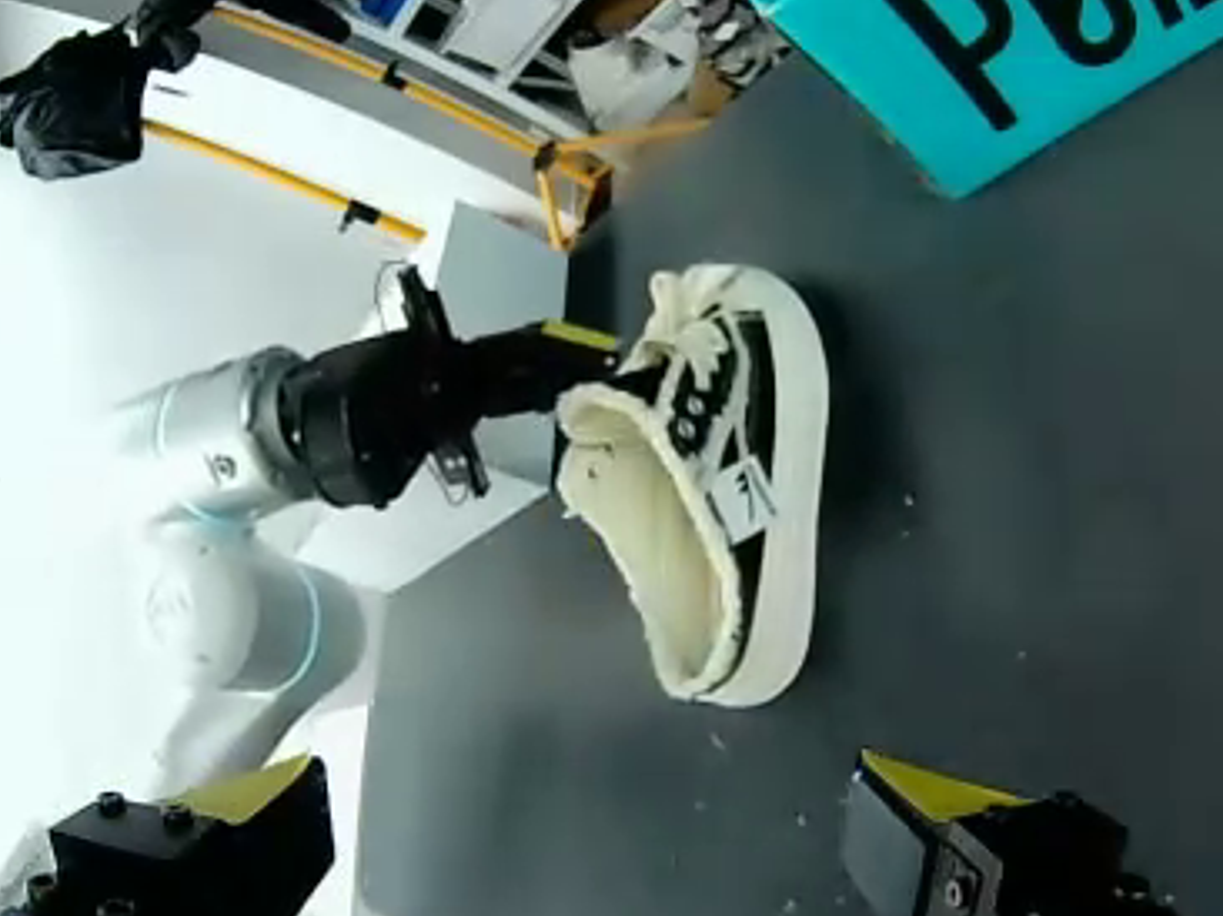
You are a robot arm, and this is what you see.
How about the shoe, does it exceed 6.7 centimetres across?
Answer:
yep
In this picture, how far from the camera is the shoe?
Answer:
32.0 centimetres
